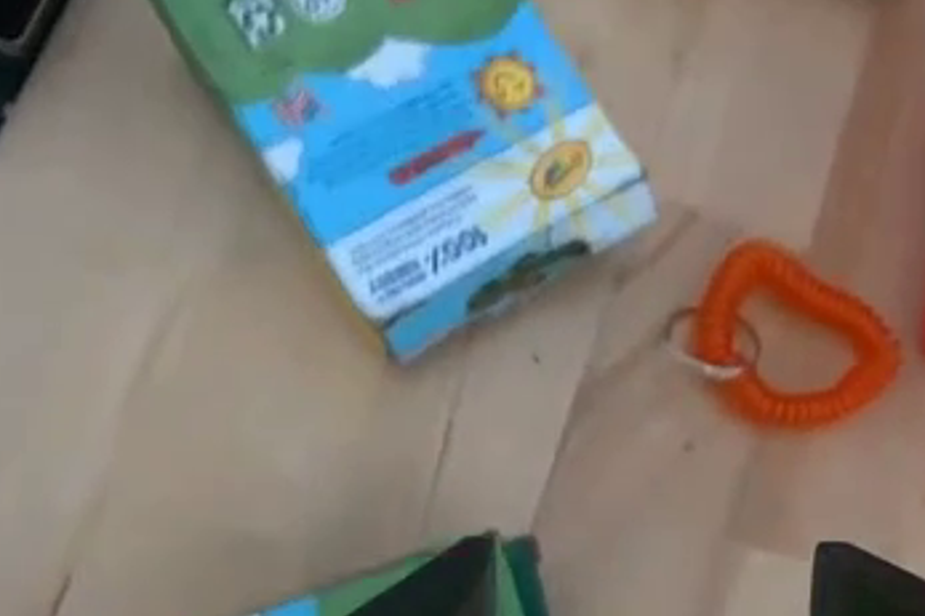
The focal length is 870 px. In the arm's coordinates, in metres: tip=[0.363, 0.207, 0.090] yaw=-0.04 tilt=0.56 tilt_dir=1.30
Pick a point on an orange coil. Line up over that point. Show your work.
Orange coil: at (761, 268)
Spot straight below the gripper: (571, 578)
Gap right in the image ~ 0.047 m
Gap up in the image ~ 0.078 m
Image right, in the arm's axes = (cos(yaw), sin(yaw)) = (cos(-0.04), sin(-0.04)) = (0.999, -0.040)
Image up, in the arm's axes = (-sin(yaw), cos(yaw)) = (0.040, 0.999)
Move = gap right * image right + gap up * image up = 0.047 * (0.999, -0.040) + 0.078 * (0.040, 0.999) = (0.050, 0.076) m
Target = tip + move = (0.363, 0.207) + (0.050, 0.076) = (0.413, 0.283) m
Length of the move = sqrt(0.050**2 + 0.076**2) = 0.091 m
Lined up before the move (within 0.02 m)? 0.091 >= 0.02, so no
